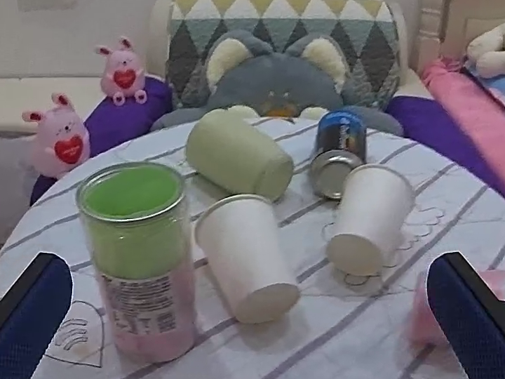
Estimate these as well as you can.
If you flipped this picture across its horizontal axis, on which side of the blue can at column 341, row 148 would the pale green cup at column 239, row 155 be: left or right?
left
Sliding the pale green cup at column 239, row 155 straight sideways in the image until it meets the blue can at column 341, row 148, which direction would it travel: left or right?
right
